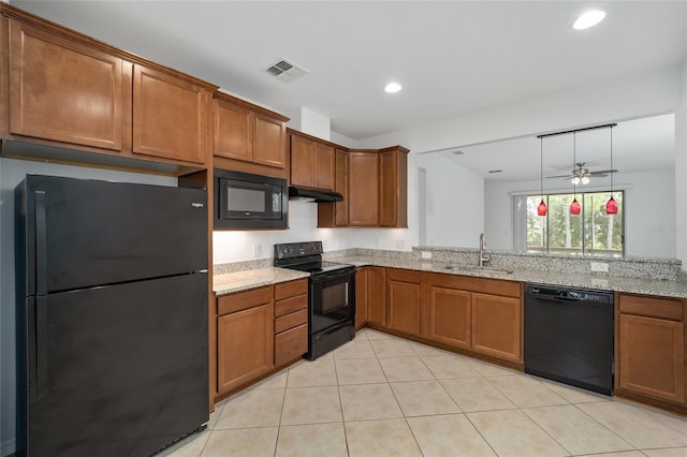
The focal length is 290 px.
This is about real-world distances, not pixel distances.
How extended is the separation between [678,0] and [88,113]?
3.60 metres

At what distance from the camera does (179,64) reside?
2.49m

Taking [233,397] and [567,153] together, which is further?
[567,153]

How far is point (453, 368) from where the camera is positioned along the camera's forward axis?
2.92 m

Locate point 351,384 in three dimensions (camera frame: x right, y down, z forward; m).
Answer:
(0.07, 1.40, 2.62)

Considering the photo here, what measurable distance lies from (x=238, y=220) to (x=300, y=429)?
5.46 feet

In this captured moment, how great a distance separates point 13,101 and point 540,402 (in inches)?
154

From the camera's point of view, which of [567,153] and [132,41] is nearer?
[132,41]

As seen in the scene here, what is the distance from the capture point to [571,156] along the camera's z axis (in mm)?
5562

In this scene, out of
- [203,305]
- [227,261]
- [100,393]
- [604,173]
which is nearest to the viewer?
[100,393]

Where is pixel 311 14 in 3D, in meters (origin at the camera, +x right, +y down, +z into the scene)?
(-0.21, -1.40, 1.91)

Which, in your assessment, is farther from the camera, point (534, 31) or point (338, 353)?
point (338, 353)

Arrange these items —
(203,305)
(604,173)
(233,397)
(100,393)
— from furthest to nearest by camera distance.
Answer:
(604,173), (233,397), (203,305), (100,393)

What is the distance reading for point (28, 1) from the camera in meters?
1.75

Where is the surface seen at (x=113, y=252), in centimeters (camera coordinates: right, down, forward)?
(-126, 13, 160)

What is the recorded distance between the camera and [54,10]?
71.5 inches

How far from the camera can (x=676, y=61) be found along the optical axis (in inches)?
97.3

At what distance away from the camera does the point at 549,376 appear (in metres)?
2.67

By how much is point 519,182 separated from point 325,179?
280 inches

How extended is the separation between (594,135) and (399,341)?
4260mm

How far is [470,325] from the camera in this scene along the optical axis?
3.08 metres

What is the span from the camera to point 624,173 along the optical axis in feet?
22.9

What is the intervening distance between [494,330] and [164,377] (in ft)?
9.37
